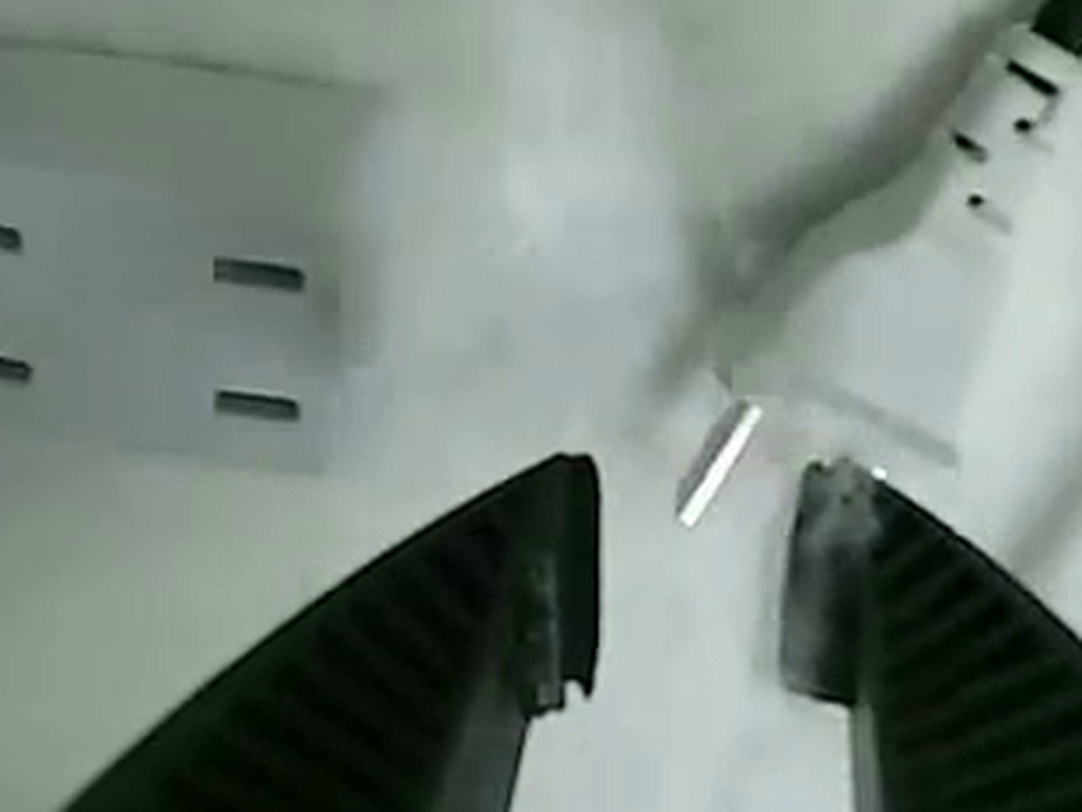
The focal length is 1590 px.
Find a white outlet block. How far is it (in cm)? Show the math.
Location: (33, 239)
Endpoints: (40, 430), (90, 59)
Apparent size = √((90 - 40)² + (430 - 59)²) = 374 px
Actual size ≈ 3.2 cm
Distance from the camera = focal length · actual size / apparent size = 1590 · 3.2 / 374 = 13.6 cm
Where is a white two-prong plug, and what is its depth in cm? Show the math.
Location: (866, 330)
Endpoints: (788, 255), (992, 320)
Apparent size = √((992 - 788)² + (320 - 255)²) = 214 px
Actual size ≈ 2.0 cm
Distance from the camera = focal length · actual size / apparent size = 1590 · 2.0 / 214 = 14.9 cm
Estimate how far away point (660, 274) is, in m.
0.151
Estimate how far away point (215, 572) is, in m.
0.168
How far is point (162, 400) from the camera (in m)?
0.134
